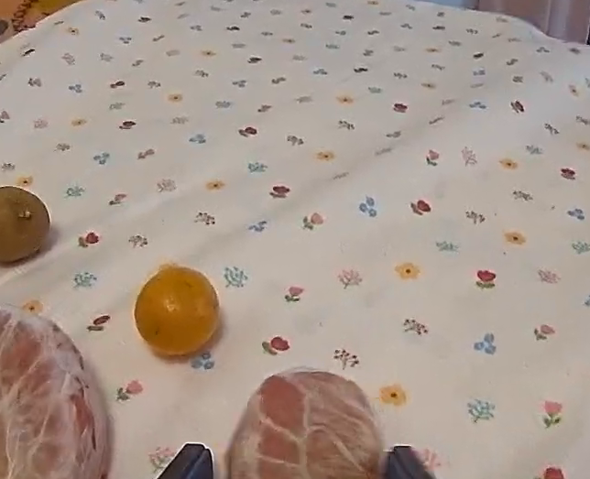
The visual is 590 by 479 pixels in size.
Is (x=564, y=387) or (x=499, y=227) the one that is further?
(x=499, y=227)

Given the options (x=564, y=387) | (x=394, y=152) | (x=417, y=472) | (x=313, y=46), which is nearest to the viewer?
(x=417, y=472)

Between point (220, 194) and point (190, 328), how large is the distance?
0.081 meters

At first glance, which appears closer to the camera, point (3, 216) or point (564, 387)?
point (564, 387)

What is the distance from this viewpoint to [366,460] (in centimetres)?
12.9

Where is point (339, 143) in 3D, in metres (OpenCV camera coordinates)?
(0.018, -0.040, 0.284)

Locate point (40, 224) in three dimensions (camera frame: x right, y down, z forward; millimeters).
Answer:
(-87, -6, 224)

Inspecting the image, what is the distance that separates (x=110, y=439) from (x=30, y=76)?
0.696ft

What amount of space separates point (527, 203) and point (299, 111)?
0.362 feet

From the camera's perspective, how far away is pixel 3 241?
218 millimetres

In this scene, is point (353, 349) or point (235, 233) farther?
point (235, 233)

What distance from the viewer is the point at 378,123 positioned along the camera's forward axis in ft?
0.977

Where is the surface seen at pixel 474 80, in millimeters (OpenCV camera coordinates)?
(90, -82, 334)

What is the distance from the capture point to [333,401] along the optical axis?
14.1 centimetres

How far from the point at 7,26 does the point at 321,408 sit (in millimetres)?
394

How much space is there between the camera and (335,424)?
135 millimetres

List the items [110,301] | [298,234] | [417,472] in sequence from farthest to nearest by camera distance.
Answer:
[298,234]
[110,301]
[417,472]

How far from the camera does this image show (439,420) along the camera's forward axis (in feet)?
0.575

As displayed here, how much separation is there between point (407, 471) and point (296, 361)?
0.081m

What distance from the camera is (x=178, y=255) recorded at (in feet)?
0.748

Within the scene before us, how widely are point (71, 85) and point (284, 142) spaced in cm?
12.4

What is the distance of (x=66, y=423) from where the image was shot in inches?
6.07

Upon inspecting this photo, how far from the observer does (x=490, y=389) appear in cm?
18.2
